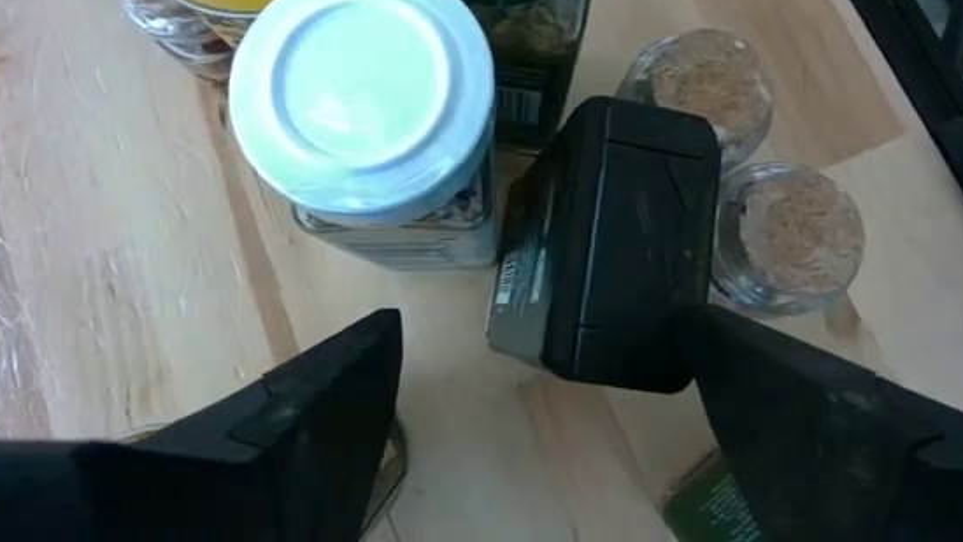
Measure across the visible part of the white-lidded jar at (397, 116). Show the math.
Physical span ≈ 4.3 cm
Edge pixels: (232, 120), (493, 114)
Span in the image = sqrt((493 - 232)^2 + (120 - 114)^2) = 261 px
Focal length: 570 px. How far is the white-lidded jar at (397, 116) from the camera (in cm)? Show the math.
Distance = focal length * physical span / span in the image = 570 * 4.3 / 261 = 9.4 cm
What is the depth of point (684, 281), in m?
0.107
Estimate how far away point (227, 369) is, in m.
0.194
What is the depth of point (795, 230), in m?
0.136
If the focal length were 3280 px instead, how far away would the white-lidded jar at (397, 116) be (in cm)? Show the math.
Distance = focal length * physical span / span in the image = 3280 * 4.3 / 261 = 54.0 cm
